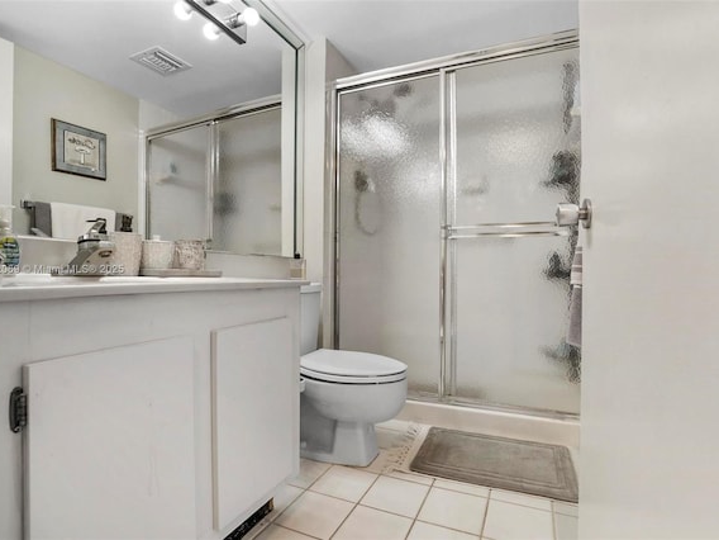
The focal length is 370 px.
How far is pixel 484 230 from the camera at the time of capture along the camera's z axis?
193 cm

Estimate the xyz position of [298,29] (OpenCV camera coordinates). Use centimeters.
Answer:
(-32, -128, 199)

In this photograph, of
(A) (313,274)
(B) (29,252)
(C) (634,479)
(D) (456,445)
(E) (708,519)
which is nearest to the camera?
(E) (708,519)

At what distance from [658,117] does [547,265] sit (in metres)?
1.56

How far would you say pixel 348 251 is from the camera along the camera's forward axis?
2.20m

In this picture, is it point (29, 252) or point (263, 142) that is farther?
point (263, 142)

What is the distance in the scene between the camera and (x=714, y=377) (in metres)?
0.28

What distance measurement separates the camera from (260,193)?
191 centimetres

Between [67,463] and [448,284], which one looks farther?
[448,284]

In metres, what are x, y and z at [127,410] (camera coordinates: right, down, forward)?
(-0.44, 0.26, 0.71)

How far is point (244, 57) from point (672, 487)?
2.01 m

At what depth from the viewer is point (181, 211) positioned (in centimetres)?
144

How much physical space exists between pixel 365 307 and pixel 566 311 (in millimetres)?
1048

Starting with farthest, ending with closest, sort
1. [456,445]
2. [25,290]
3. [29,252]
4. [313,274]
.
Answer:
[313,274] > [456,445] > [29,252] > [25,290]

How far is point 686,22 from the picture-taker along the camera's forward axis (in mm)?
333

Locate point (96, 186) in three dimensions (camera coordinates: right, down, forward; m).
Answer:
(-0.80, -0.25, 1.15)

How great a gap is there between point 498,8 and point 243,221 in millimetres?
1625

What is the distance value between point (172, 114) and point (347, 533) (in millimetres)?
1552

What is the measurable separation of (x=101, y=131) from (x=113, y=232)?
1.02 feet

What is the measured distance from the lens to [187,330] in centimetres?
86

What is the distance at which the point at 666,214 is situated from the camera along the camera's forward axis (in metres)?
0.37

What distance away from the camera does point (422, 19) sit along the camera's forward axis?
1902mm
